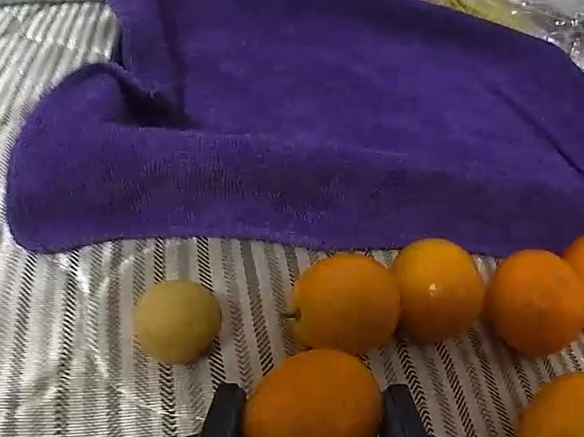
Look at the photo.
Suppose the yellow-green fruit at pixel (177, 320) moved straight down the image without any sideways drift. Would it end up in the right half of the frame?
No
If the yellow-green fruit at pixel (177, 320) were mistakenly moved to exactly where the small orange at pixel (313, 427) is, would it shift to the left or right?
Right
